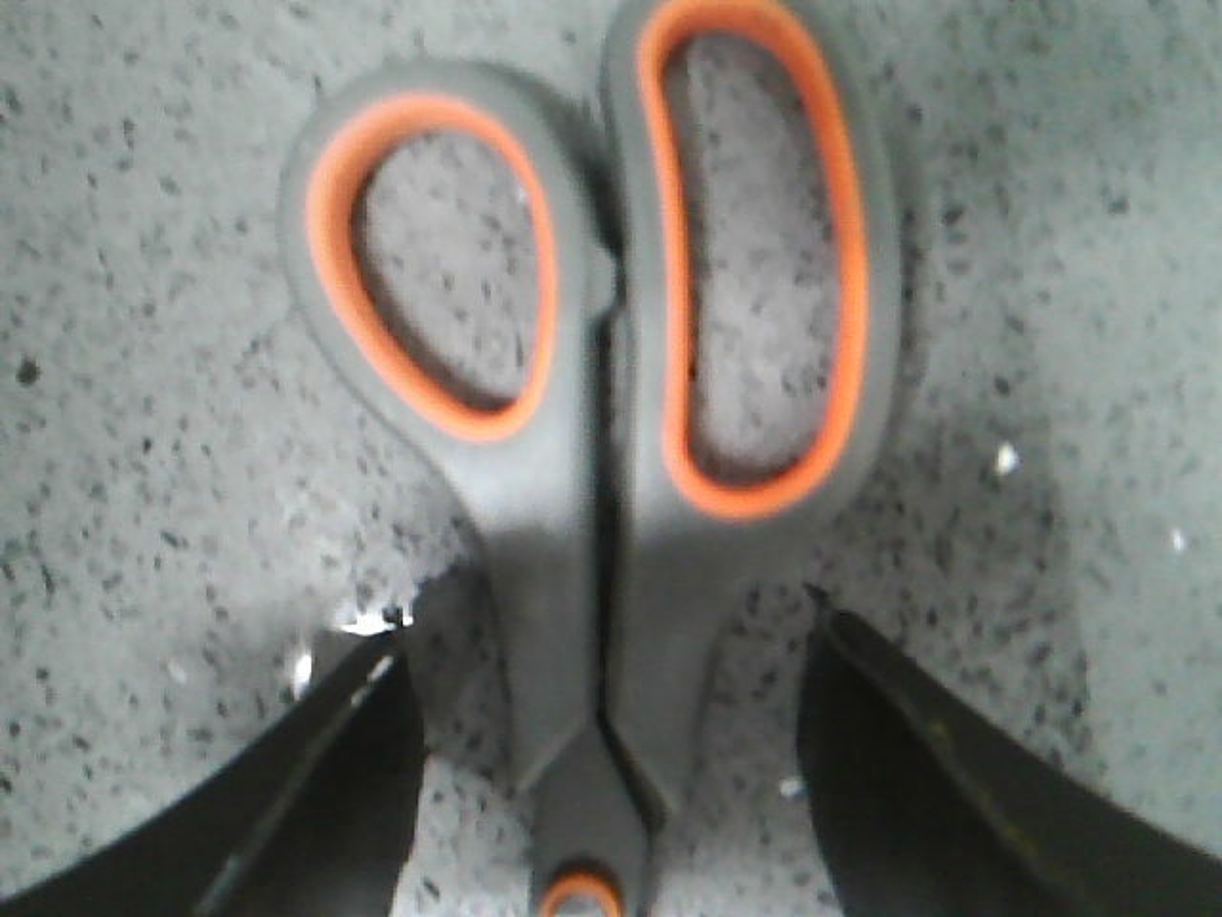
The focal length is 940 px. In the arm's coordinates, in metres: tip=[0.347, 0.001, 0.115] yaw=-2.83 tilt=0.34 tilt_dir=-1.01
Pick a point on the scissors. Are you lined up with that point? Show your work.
Scissors: pixel (594, 575)
Where the gripper would land: (628, 694)
Offset right in the image ≈ -0.004 m
Offset up in the image ≈ 0.015 m
Image right, in the arm's axes = (cos(yaw), sin(yaw)) = (cos(-2.83), sin(-2.83)) = (-0.952, -0.307)
Image up, in the arm's axes = (-sin(yaw), cos(yaw)) = (0.307, -0.952)
Move = offset right * image right + offset up * image up = -0.004 * (-0.952, -0.307) + 0.015 * (0.307, -0.952) = (0.008, -0.013) m
Goal = tip + move = (0.347, 0.001) + (0.008, -0.013) = (0.355, -0.012) m
Distance to move = sqrt(0.008^2 + (-0.013)^2) = 0.015 m
Lined up (within 0.02 m)? 0.015 < 0.02, so yes
